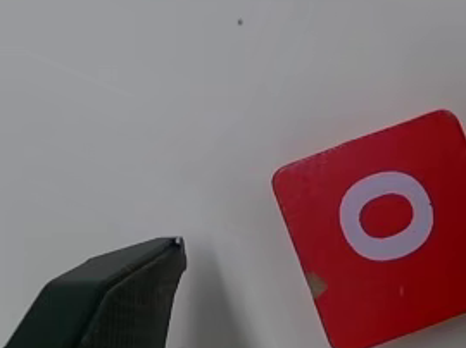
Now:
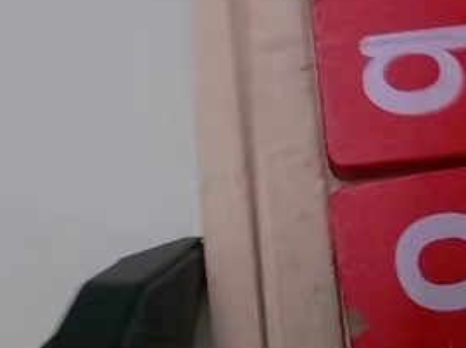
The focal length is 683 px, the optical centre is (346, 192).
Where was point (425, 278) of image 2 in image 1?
moved
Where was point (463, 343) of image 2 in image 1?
moved
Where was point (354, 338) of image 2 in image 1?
moved
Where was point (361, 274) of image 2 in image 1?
moved
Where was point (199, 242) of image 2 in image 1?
on the gripper
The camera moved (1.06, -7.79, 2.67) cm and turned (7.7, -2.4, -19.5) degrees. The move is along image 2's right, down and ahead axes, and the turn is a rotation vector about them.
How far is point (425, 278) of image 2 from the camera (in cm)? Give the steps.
In image 1: it moved, so can't triangulate
Depth by eye ≈ 8.7 cm
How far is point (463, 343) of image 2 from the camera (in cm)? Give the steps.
In image 1: it moved, so can't triangulate
Depth by eye ≈ 8.4 cm
